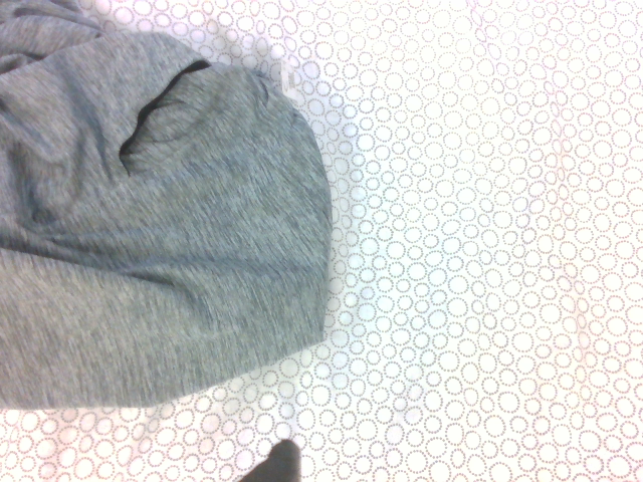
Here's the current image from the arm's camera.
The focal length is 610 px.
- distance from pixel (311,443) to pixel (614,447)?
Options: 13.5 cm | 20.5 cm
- 20.5 cm
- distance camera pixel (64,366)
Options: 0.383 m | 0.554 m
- 0.383 m
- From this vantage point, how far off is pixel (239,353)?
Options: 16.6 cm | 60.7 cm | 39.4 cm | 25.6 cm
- 39.4 cm
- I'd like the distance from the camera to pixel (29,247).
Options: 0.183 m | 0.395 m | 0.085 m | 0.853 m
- 0.395 m
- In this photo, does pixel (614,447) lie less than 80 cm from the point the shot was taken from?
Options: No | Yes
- Yes
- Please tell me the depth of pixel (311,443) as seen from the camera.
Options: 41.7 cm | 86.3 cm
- 41.7 cm
